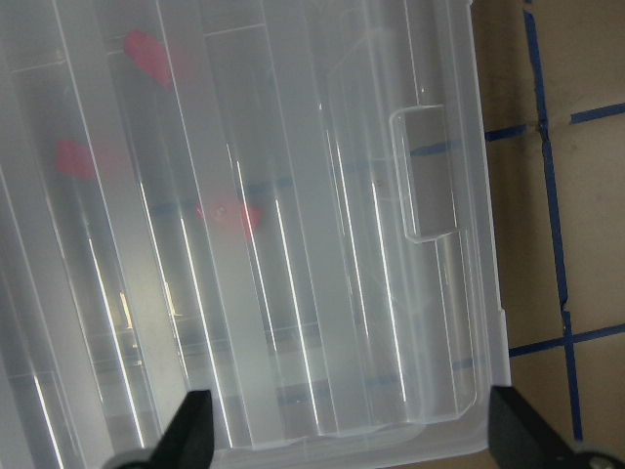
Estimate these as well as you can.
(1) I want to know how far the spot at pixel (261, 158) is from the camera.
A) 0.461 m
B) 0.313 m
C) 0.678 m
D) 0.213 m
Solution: A
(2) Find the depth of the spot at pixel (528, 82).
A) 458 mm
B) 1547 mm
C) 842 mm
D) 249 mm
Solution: A
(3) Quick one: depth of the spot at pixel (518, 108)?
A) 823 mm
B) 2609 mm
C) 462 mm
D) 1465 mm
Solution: C
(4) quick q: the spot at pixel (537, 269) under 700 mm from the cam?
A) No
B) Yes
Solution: B
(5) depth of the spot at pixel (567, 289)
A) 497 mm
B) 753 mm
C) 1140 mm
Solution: A
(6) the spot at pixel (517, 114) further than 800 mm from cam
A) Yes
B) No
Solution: B
